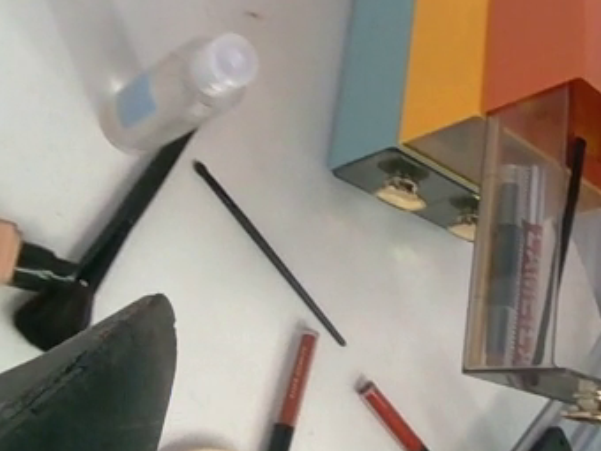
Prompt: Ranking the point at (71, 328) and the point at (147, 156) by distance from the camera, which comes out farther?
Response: the point at (147, 156)

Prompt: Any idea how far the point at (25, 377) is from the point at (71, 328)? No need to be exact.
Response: 0.32 meters

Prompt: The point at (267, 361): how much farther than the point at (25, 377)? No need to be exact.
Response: 0.40 meters

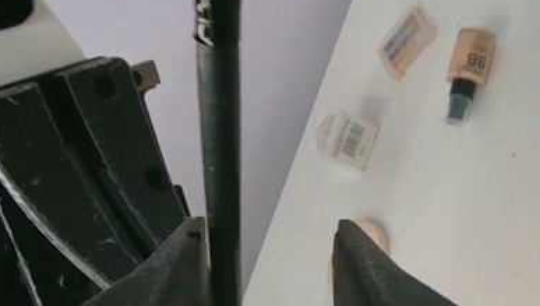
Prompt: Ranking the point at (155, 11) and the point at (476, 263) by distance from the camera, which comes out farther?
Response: the point at (155, 11)

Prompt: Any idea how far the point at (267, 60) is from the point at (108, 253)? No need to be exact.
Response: 0.77 meters

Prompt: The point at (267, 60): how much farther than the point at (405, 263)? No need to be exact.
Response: 0.32 meters

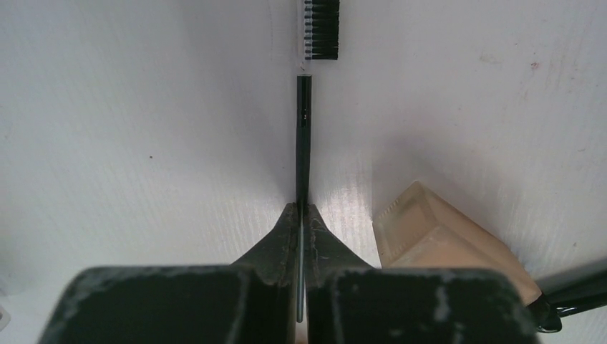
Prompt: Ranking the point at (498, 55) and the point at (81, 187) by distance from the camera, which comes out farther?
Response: the point at (81, 187)

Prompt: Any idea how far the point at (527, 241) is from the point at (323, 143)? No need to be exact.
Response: 0.12 meters

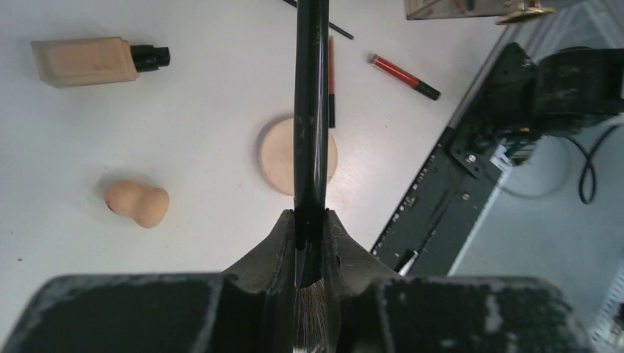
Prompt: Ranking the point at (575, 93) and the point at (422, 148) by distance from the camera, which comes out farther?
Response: the point at (422, 148)

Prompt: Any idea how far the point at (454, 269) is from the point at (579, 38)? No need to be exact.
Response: 0.43 meters

